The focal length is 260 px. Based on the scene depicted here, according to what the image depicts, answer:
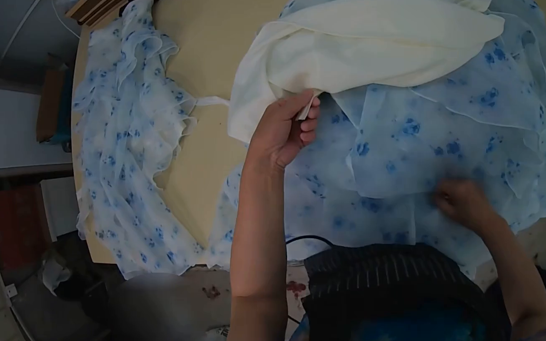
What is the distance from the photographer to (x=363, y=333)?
19.8cm

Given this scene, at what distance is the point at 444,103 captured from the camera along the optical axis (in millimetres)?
335

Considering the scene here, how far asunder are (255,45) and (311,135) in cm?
21.2

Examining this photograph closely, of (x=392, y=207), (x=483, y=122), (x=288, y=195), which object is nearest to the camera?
(x=483, y=122)

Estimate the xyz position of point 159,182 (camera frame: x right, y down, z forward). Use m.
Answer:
(-0.327, 0.029, 0.682)

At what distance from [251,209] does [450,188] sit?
0.319 m

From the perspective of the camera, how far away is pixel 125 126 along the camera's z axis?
618 mm

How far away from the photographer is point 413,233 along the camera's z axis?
15.39 inches

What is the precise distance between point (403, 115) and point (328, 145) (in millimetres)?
130

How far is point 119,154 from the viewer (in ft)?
2.068

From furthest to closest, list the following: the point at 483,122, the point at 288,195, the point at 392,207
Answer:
1. the point at 288,195
2. the point at 392,207
3. the point at 483,122

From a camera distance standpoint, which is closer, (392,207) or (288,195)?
(392,207)

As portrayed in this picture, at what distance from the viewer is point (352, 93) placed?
14.67 inches

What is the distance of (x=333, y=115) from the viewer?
0.423 m

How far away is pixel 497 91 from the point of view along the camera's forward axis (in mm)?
271

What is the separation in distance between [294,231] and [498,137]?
422 millimetres

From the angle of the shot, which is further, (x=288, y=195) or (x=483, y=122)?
(x=288, y=195)

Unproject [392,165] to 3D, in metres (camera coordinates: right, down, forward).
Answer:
(0.187, -0.009, 0.375)

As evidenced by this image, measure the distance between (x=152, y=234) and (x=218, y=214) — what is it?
0.803 feet

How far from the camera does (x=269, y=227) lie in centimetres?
35.6

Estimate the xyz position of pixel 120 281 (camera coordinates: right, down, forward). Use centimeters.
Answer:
(-154.8, 102.3, 200.7)

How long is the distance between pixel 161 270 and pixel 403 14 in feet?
2.741
